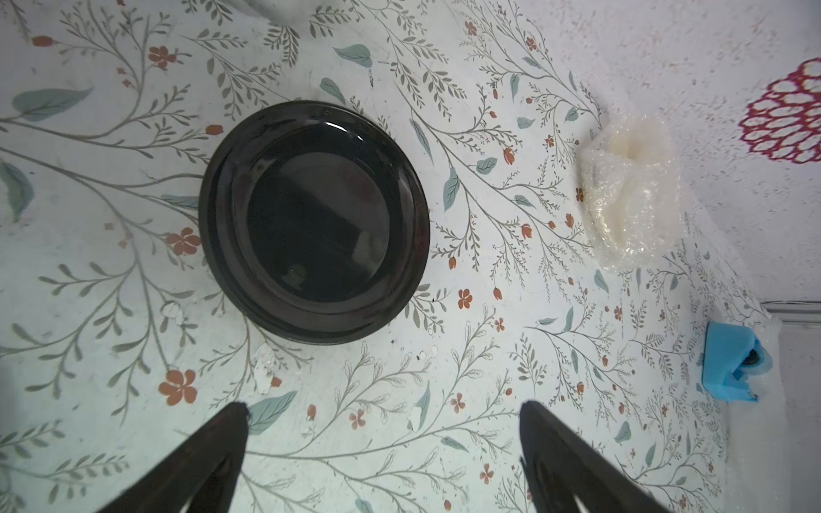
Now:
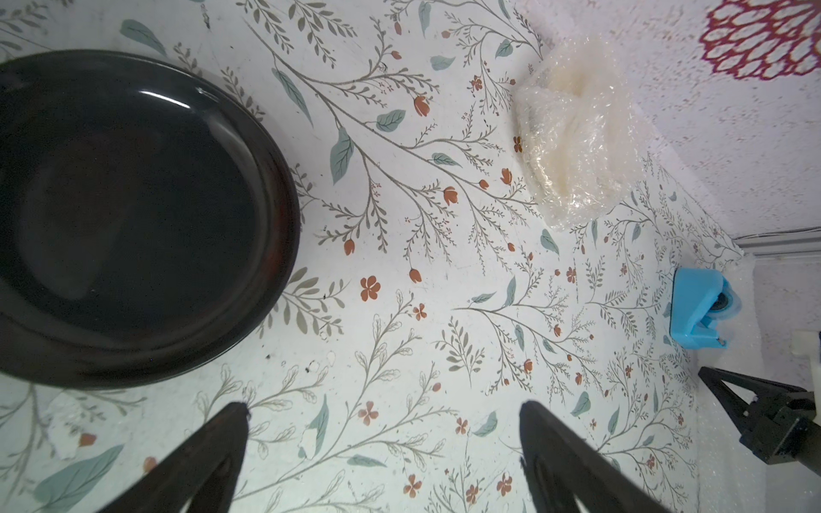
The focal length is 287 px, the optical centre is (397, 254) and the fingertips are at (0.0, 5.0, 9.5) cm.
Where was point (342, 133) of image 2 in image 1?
[453, 172]
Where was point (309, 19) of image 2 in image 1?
[436, 83]
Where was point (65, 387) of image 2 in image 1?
[271, 335]
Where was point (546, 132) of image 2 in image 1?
[607, 188]
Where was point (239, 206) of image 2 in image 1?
[387, 221]
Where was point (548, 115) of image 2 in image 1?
[611, 175]
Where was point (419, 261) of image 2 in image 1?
[501, 282]
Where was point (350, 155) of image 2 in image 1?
[457, 190]
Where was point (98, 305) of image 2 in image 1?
[296, 280]
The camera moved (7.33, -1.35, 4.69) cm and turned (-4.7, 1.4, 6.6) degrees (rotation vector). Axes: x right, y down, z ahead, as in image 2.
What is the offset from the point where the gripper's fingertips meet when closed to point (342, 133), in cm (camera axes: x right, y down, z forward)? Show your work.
Match in image 1: (453, 172)
Lens distortion: small
Corrected for the turn = (453, 172) rotated by (4.7, -1.4, -6.6) degrees = (436, 141)
Disparity in x = 436 - 342 = 94 px
Pixels from centre = 436 - 397 = 39 px
Depth = (focal length · move right - pixels from centre · move ahead) / disparity = (287 · 7.33 - 39 · 4.69) / 94 = (2103.71 - 182.91) / 94 = 1920.8 / 94 = 20.4 cm
Right of the camera ≈ -3.9 cm
Down from the camera ≈ -8.1 cm
From the fingertips = (right, down, depth) - fingertips = (-3.9, -8.1, 20.4) - (0.0, 5.0, 9.5) = (-3.9, -13.1, 10.9) cm
Between the fingers? no
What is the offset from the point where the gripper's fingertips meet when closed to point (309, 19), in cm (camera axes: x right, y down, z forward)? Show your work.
Match in image 1: (436, 83)
Lens distortion: small
Corrected for the turn = (436, 83) rotated by (4.7, -1.4, -6.6) degrees = (409, 47)
Disparity in x = 409 - 309 = 100 px
Pixels from centre = 409 - 397 = 12 px
Depth = (focal length · move right - pixels from centre · move ahead) / disparity = (287 · 7.33 - 12 · 4.69) / 100 = (2103.71 - 56.28) / 100 = 2047.43 / 100 = 20.5 cm
Right of the camera ≈ -6.2 cm
Down from the camera ≈ -15.8 cm
From the fingertips = (right, down, depth) - fingertips = (-6.2, -15.8, 20.5) - (0.0, 5.0, 9.5) = (-6.2, -20.8, 11.0) cm
Between the fingers? no
